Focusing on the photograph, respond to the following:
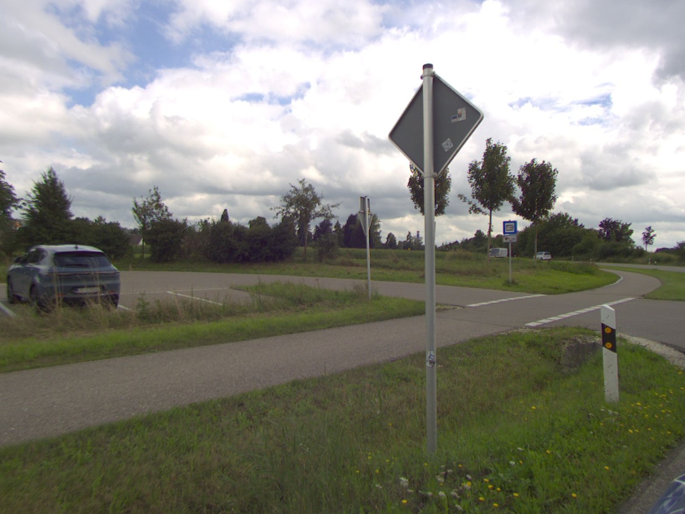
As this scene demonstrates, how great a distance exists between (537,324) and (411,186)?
19.4 meters

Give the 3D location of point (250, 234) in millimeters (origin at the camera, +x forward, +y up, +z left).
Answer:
(29731, 1441, 5958)

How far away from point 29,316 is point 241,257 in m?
21.1

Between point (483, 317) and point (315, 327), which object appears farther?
point (483, 317)

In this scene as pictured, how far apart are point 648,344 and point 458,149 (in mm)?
6721

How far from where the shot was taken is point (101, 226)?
30.6 metres

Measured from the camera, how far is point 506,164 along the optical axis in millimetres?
23964

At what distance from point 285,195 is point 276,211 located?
1129 millimetres

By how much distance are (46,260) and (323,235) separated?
20.9 meters

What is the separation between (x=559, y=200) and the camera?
29893 mm

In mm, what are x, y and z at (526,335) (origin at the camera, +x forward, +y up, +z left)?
(9182, -1459, -3558)

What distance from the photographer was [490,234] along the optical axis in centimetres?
2539

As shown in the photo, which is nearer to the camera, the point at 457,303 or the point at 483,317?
the point at 483,317

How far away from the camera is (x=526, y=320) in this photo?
11.2 m

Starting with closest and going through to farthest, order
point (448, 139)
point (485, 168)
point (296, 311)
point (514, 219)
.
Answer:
1. point (448, 139)
2. point (296, 311)
3. point (514, 219)
4. point (485, 168)

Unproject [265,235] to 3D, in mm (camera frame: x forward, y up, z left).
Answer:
(29787, 1337, 5029)

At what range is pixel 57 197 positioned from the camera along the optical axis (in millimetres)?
30202

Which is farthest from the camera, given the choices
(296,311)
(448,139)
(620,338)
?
(296,311)

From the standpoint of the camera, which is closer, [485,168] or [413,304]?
[413,304]

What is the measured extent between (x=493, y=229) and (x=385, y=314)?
52.0ft

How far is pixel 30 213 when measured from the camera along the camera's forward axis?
2937cm

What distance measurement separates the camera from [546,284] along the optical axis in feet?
71.8

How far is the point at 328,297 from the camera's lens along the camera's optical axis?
14244 millimetres
